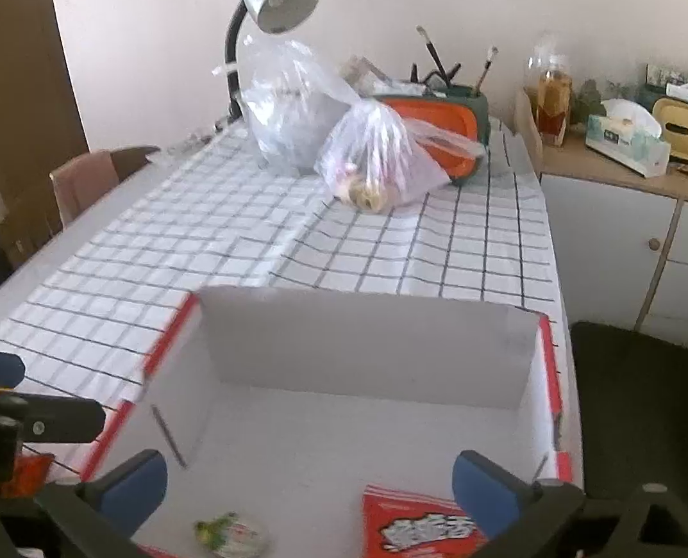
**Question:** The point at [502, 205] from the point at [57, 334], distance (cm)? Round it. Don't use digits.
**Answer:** sixty-four centimetres

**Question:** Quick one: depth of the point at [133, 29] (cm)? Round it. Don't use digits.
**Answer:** one hundred nine centimetres

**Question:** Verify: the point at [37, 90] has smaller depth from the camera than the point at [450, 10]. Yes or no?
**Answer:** no

